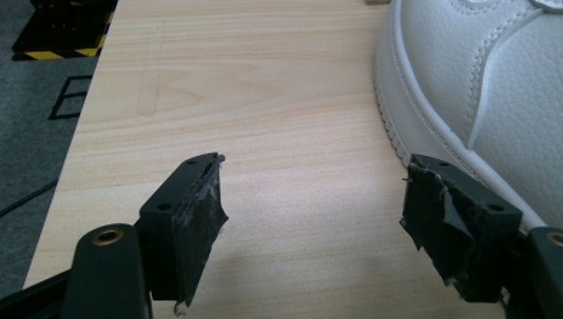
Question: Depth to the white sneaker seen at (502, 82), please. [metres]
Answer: 0.098 metres.

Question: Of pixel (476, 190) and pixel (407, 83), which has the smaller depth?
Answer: Pixel (476, 190).

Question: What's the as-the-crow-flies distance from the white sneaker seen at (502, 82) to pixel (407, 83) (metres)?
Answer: 0.039 metres.

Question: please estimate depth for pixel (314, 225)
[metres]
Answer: 0.121 metres.

